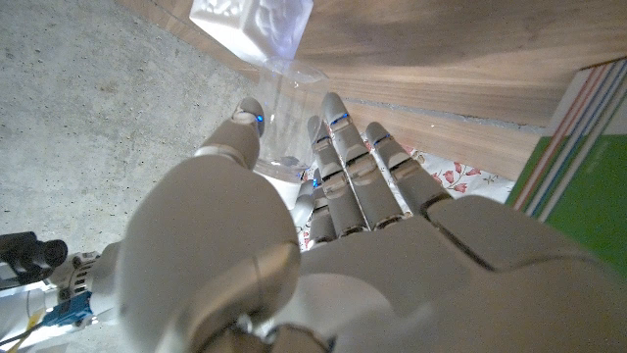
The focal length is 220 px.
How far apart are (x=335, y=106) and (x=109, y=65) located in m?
0.671

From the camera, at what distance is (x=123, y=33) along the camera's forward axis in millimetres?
523

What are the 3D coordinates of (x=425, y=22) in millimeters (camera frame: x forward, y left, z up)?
(134, -72, 90)

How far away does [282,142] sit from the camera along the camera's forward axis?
0.132 metres

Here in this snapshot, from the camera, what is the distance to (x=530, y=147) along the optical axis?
232 millimetres

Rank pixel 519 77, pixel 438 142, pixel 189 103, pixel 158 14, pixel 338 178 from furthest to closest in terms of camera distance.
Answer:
pixel 189 103
pixel 158 14
pixel 438 142
pixel 519 77
pixel 338 178

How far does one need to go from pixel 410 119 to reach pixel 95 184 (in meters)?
0.786

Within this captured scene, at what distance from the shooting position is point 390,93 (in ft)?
0.882

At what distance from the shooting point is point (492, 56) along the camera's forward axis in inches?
5.34

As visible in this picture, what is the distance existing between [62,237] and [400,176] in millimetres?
879

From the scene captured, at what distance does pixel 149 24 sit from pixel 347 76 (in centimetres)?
56.7

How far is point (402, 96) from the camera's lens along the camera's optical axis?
0.859 feet

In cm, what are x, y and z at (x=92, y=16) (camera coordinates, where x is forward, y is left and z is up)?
(48.8, 48.4, 34.2)

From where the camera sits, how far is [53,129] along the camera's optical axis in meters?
0.515

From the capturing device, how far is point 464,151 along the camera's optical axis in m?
0.360

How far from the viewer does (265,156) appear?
0.132m

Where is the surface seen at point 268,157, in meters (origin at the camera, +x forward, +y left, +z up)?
(0.133, 0.024, 0.014)

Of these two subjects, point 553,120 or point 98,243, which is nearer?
point 553,120

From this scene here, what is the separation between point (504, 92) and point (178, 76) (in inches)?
27.81

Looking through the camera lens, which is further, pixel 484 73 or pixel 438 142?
pixel 438 142

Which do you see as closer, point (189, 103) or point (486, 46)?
point (486, 46)

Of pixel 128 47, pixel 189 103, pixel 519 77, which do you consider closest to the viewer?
pixel 519 77

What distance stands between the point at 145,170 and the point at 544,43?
0.803m
